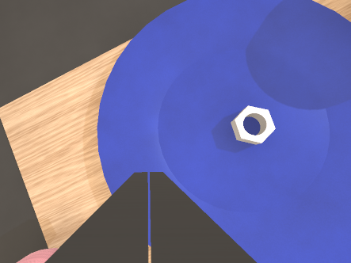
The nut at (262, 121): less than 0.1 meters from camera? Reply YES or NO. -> NO.
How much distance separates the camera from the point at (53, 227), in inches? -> It's about 7.7 inches away.
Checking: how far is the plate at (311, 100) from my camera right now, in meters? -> The depth is 0.206 meters.
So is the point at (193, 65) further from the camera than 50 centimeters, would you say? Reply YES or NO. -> NO.
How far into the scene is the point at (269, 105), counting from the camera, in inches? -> About 8.1 inches from the camera.
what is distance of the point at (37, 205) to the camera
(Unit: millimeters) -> The depth is 197 millimeters.
